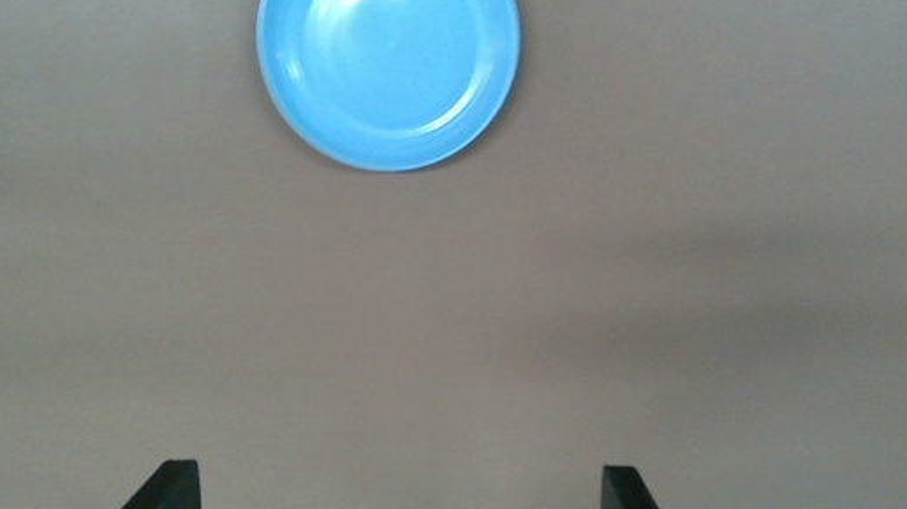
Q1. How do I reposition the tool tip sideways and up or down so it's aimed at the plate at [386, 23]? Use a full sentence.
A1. The end effector points straight at the plate at [386, 23] after shifting 3.7cm left and 17.7cm up.

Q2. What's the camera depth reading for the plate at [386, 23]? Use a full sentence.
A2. The plate at [386, 23] has a depth from the camera of 53.5cm.

